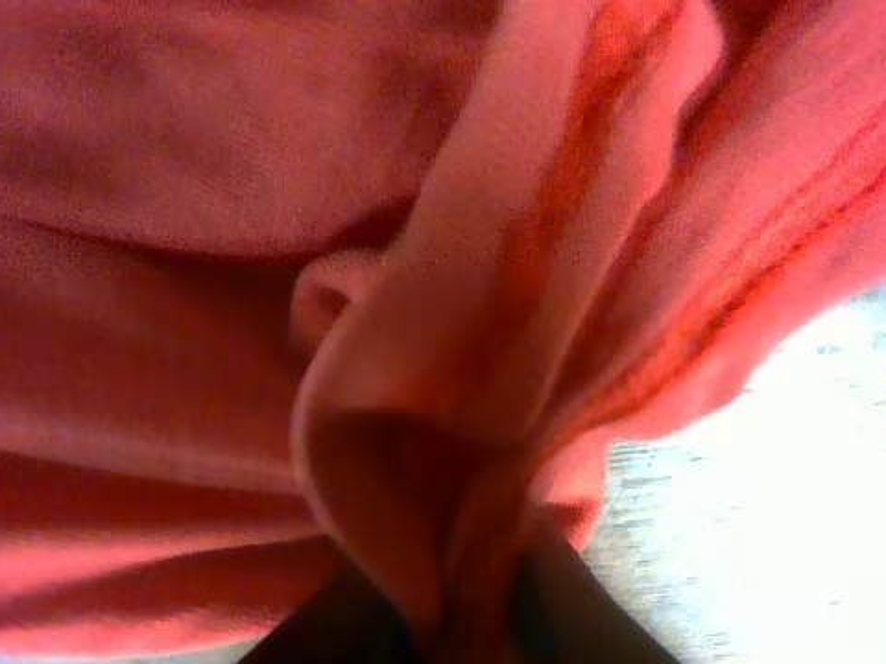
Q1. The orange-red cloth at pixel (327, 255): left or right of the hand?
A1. To bring the tool in line with the orange-red cloth at pixel (327, 255), nudge it left.

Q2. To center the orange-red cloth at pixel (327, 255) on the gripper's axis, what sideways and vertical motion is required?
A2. In the gripper's own frame, pointing the fingers straight at the orange-red cloth at pixel (327, 255) calls for a shift of 1.9 centimetres left and 4.4 centimetres up.

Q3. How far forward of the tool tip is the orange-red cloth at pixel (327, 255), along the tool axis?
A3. The forward offset of the orange-red cloth at pixel (327, 255) from the gripper's fingertips along the gripper's axis is 1.3 centimetres.

